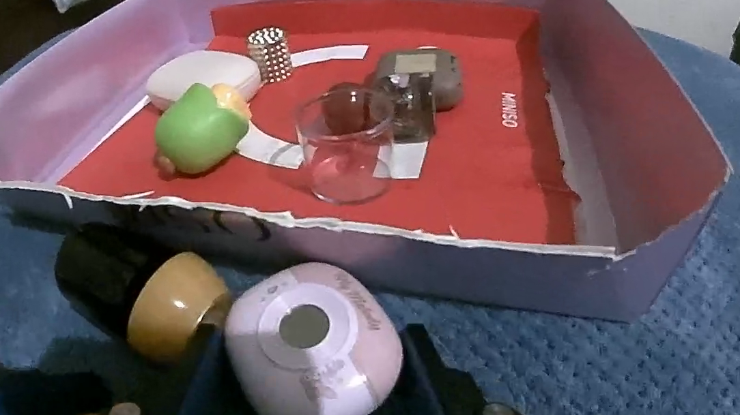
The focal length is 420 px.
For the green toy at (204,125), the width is 4.9 centimeters.
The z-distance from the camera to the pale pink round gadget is 10.4 centimeters.
